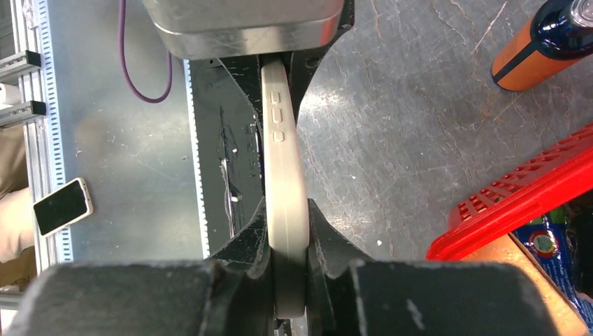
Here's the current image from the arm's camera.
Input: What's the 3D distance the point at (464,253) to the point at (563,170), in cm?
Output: 6.9
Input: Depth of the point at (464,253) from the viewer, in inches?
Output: 6.8
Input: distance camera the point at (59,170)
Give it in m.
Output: 0.649
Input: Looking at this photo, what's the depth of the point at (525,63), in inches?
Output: 11.1
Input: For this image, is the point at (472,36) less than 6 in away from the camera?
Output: no
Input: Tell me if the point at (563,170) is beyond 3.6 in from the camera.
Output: yes
